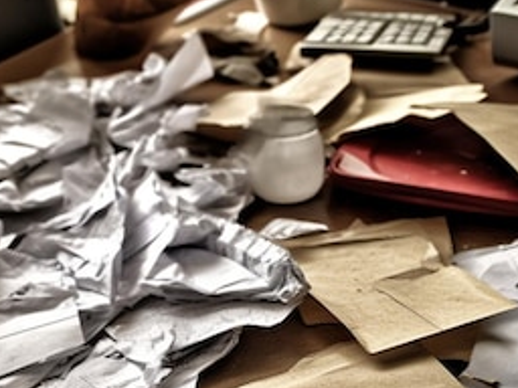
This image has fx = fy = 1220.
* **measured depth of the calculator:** 1.3 m
